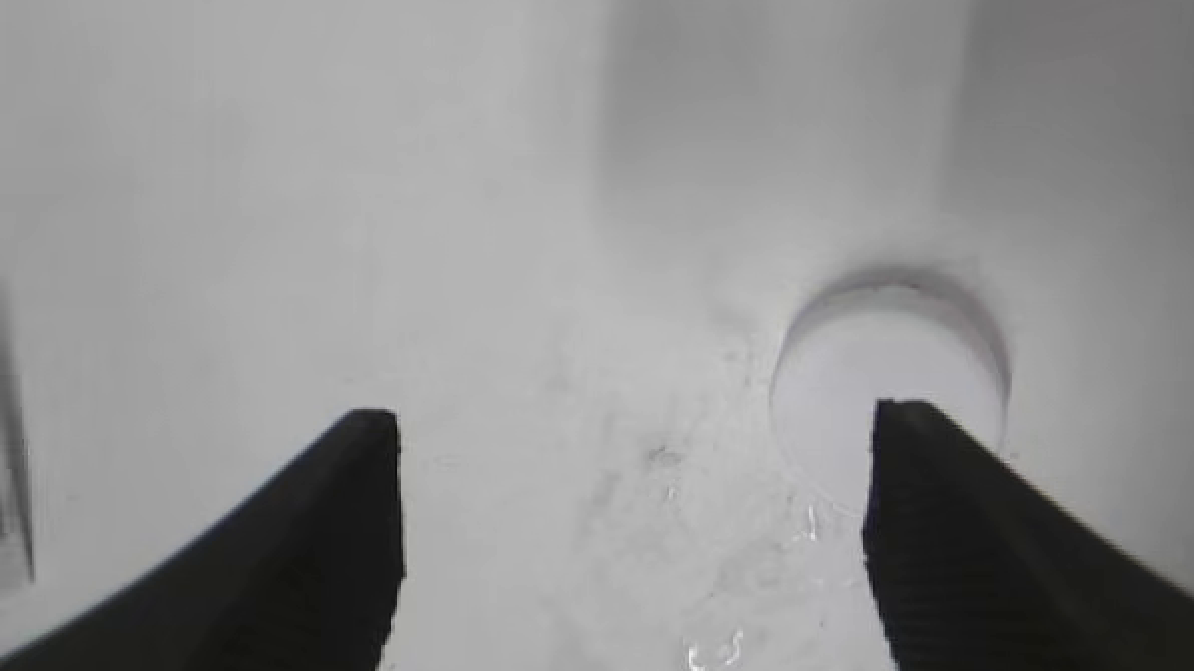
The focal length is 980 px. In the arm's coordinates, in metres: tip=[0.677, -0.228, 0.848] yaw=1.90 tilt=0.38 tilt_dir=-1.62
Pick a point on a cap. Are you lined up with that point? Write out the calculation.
Cap: at (890, 369)
Spot straight below the gripper: (754, 311)
Gap right in the picture ≈ 0.025 m
Gap up in the picture ≈ -0.008 m
Picture right, in the arm's axes = (cos(yaw), sin(yaw)) = (cos(1.90), sin(1.90)) = (-0.323, 0.946)
Picture up, in the arm's axes = (-sin(yaw), cos(yaw)) = (-0.946, -0.323)
Move = gap right × picture right + gap up × picture up = 0.025 × (-0.323, 0.946) + (-0.008) × (-0.946, -0.323) = (-0.001, 0.026) m
Goal = tip + move = (0.677, -0.228) + (-0.001, 0.026) = (0.676, -0.202) m
Distance to move = √((-0.001)² + 0.026²) = 0.026 m
Lined up (within 0.02 m)? 0.026 ≥ 0.02, so no
